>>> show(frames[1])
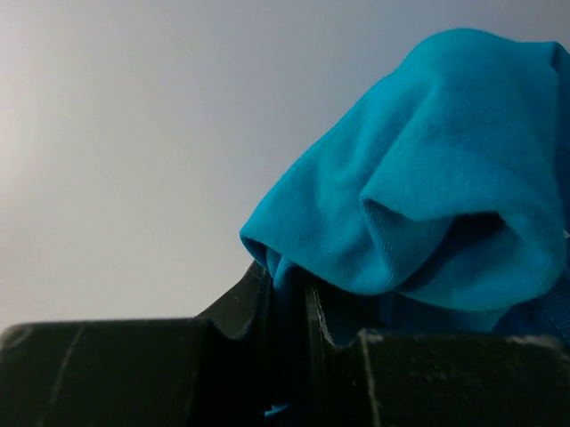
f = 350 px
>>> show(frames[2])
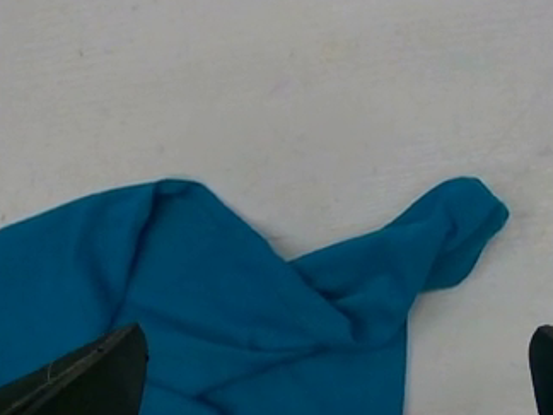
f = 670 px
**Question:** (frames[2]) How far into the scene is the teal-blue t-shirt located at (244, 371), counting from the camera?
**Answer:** approximately 14.0 inches

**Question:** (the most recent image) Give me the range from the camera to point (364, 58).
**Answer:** approximately 14.5 inches

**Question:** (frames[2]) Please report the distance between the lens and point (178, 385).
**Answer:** approximately 14.4 inches

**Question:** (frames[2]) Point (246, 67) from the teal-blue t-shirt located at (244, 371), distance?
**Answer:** approximately 6.6 inches

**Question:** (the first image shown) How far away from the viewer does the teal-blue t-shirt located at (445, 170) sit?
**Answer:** approximately 3.4 inches

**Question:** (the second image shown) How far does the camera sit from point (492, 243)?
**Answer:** approximately 13.4 inches

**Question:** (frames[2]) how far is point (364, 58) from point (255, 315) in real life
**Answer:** approximately 5.9 inches

